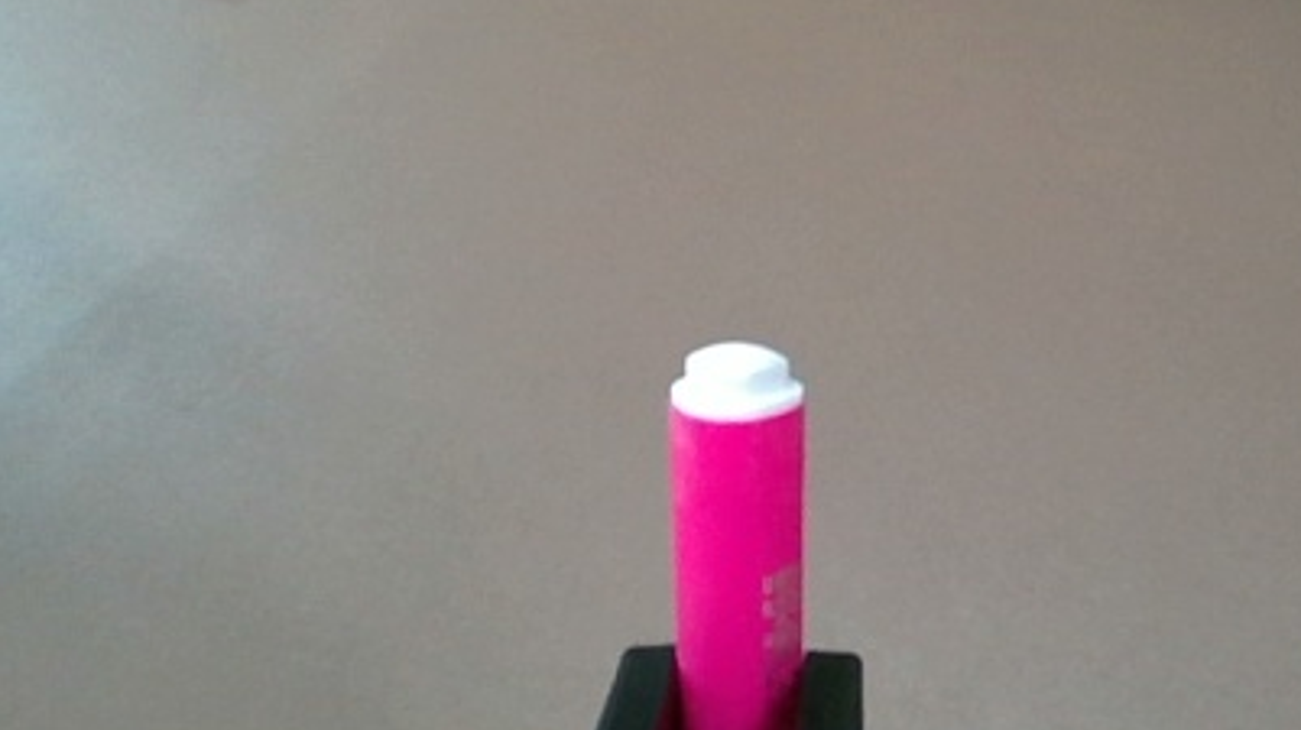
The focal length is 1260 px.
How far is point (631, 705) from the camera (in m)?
0.143
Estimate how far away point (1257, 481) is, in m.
0.312
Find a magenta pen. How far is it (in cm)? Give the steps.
Location: (734, 400)
Opposite edges: (682, 697), (793, 697)
Size in pixels = 793 − 682 = 111 px
Physical size ≈ 1.3 cm
Depth = focal length × physical size ÷ size in pixels = 1260 × 1.3 ÷ 111 = 14.8 cm
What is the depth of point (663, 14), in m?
0.460
